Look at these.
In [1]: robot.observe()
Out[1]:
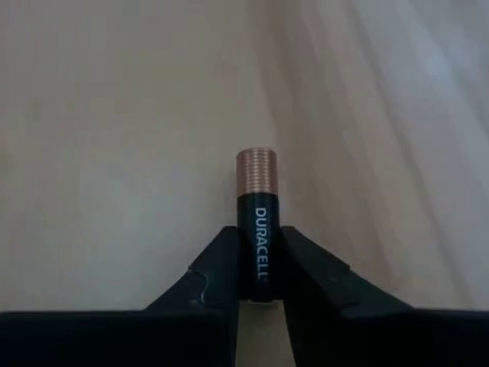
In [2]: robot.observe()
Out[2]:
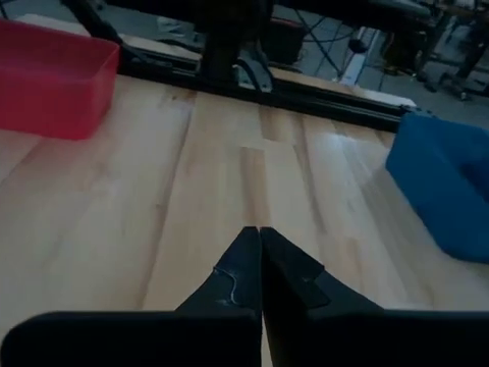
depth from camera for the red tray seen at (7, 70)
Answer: 10.9 inches from the camera.
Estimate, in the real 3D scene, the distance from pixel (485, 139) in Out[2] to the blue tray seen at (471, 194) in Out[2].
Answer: They're about 7.1 inches apart.
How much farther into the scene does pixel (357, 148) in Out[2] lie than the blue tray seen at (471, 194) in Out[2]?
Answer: Something like 6.3 inches.
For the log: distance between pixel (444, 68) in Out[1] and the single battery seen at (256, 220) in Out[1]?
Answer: My estimate is 4.5 inches.
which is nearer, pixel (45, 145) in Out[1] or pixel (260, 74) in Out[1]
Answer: Pixel (45, 145) in Out[1] is in front.
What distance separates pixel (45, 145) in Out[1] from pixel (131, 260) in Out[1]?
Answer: approx 2.1 inches
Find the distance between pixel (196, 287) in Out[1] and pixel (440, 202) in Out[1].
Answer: Best guess: 3.9 inches.
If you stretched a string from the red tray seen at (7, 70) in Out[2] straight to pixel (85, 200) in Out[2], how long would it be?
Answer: Close to 5.4 inches.
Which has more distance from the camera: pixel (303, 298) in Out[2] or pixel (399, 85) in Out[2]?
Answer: Pixel (399, 85) in Out[2] is the farther one.
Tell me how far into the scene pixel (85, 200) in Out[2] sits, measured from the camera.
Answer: It's 10.5 inches away.
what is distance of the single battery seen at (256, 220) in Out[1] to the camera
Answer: The single battery seen at (256, 220) in Out[1] sits about 3.9 inches away.
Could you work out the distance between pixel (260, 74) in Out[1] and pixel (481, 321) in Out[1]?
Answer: Approximately 4.7 inches.
